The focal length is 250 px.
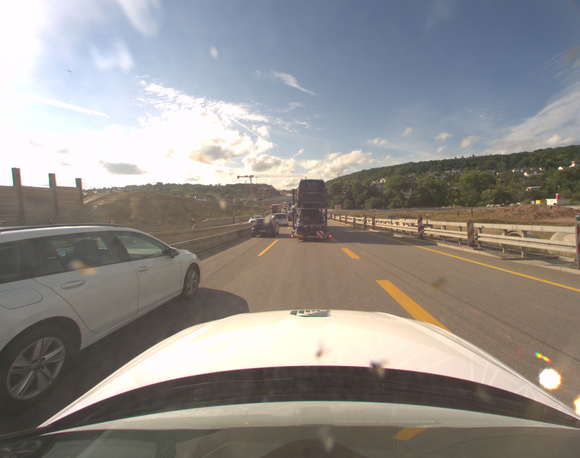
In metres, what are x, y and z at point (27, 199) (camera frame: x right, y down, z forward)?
(-23.96, -2.77, 24.31)

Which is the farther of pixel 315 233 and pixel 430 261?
pixel 315 233

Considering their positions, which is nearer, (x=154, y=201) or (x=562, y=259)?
(x=562, y=259)

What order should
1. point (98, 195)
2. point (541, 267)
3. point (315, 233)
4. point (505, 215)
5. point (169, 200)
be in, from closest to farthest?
point (541, 267) < point (315, 233) < point (98, 195) < point (169, 200) < point (505, 215)

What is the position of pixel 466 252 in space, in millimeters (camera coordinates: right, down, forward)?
(7285, 945, 9739)

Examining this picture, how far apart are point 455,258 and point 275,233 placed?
1244 cm

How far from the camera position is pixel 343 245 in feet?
40.8

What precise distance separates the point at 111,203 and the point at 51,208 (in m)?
4.83

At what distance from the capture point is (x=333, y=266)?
7426 mm

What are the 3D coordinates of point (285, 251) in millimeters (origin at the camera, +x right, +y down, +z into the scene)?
(-176, 970, 10824)

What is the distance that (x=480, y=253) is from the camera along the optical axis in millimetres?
9205

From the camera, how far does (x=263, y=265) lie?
794 centimetres

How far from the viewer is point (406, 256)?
8.95 m

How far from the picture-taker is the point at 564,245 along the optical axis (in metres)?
6.53

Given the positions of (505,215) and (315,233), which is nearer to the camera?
(315,233)

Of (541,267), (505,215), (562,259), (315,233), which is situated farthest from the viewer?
(505,215)

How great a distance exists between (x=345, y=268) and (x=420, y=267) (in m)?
2.19

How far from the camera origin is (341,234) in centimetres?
2008

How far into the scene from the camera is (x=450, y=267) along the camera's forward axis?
22.5 ft

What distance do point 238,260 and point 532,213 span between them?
8875 cm

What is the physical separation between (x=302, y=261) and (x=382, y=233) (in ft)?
43.4

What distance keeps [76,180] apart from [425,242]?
36187 mm

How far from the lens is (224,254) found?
10.5m
